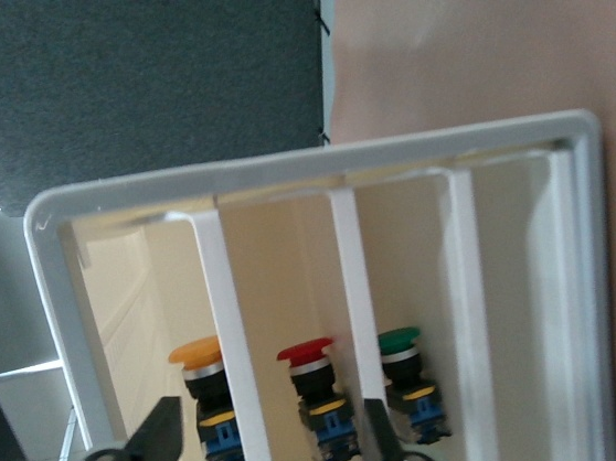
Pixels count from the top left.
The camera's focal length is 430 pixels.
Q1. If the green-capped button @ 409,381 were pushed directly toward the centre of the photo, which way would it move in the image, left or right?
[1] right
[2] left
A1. 2

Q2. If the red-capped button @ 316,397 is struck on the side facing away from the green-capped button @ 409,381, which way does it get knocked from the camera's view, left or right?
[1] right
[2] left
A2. 1

